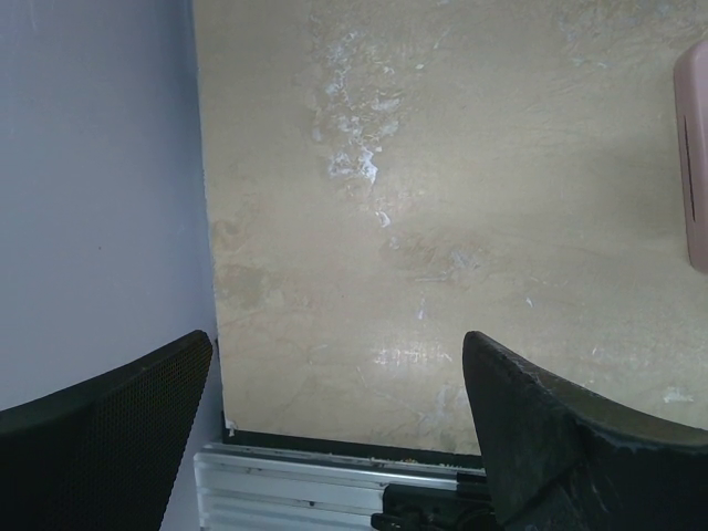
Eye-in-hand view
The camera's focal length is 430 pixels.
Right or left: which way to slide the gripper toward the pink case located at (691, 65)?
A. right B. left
A.
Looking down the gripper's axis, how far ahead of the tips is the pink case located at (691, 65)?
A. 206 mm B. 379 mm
A.
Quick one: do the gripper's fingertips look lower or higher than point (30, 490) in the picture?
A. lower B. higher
B.
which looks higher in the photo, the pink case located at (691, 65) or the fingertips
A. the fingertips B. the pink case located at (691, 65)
B.
